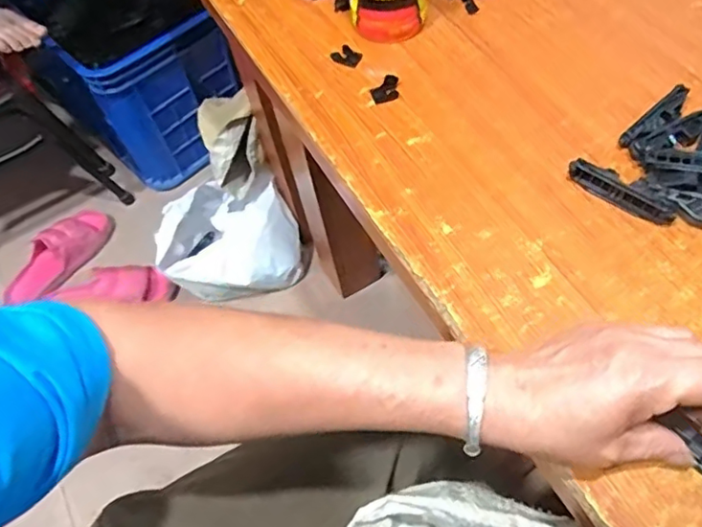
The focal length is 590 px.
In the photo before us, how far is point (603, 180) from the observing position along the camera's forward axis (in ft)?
1.400

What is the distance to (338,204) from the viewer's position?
898 mm

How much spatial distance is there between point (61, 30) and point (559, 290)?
1165 millimetres

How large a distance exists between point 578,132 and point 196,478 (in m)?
0.418

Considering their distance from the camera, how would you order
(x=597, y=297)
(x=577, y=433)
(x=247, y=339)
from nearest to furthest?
(x=577, y=433), (x=247, y=339), (x=597, y=297)

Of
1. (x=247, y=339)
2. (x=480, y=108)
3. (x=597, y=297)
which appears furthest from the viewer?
(x=480, y=108)

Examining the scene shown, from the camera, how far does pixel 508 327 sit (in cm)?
38.5

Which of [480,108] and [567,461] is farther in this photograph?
[480,108]

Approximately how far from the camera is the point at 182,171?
1.266 metres

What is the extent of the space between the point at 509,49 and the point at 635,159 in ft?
0.549

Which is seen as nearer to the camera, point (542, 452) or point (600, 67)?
point (542, 452)

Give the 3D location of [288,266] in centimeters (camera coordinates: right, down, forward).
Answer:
(-11.1, 0.6, 107.1)

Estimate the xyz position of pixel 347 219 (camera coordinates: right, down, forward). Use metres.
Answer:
(-0.005, -0.069, 0.927)

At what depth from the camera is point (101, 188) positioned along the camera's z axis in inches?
50.57

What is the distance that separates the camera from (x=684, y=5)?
536 millimetres

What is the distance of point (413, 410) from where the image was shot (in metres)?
0.312

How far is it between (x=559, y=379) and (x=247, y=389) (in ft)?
0.532

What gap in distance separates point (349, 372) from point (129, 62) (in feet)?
3.006

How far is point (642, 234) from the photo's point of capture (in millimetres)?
409

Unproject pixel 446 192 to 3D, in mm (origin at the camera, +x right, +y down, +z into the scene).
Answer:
(74, -55, 447)

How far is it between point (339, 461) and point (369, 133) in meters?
0.267

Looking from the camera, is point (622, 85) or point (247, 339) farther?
point (622, 85)

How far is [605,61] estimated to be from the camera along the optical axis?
0.512 metres
